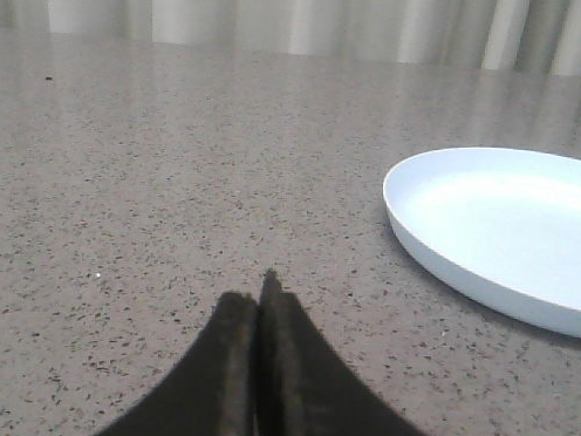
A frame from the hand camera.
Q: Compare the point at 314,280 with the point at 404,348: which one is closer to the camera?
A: The point at 404,348
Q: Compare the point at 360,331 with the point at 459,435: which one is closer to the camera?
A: The point at 459,435
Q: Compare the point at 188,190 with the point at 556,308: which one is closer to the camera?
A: The point at 556,308
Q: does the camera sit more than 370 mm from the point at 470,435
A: No
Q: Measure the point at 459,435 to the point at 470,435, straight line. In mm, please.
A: 4 mm
